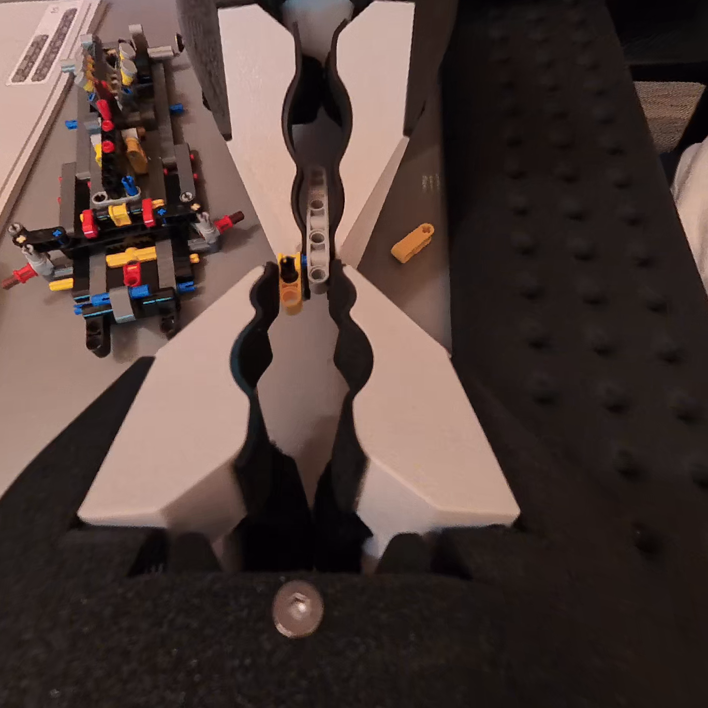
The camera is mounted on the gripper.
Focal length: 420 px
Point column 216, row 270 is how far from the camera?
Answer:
Approx. 7.9 inches
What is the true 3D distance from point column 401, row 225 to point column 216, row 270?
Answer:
Approx. 3.8 inches
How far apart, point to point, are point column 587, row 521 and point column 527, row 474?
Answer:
Approx. 0.4 inches
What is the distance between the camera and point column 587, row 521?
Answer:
Approx. 2.8 inches
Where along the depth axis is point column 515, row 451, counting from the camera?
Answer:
Approx. 3.1 inches
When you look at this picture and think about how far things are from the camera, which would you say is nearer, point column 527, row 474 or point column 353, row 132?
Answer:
Point column 527, row 474
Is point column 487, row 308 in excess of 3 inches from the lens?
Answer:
Yes
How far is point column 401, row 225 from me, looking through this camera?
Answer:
Approx. 8.4 inches
